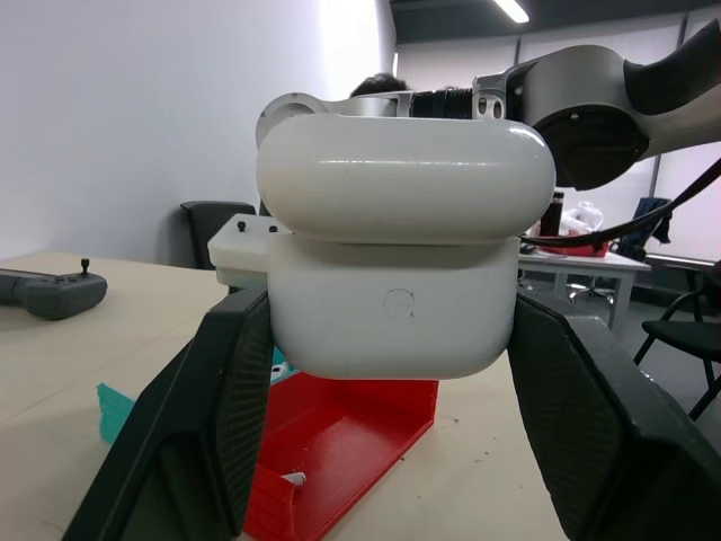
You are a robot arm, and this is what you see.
Input: Please compute the straight-line distance between the glossy white pebble-shaped case at (x=401, y=265) and the spot at (x=441, y=134). (in mm) Format: JSON
Output: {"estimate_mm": 25}
Input: Please compute the straight-line distance between the spot at (x=308, y=239) and the spot at (x=471, y=342). (in mm) Format: JSON
Output: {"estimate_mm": 37}
Input: Please compute the straight-line distance between the spot at (x=399, y=512) and the spot at (x=59, y=503). (in mm) Format: JSON
Output: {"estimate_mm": 177}
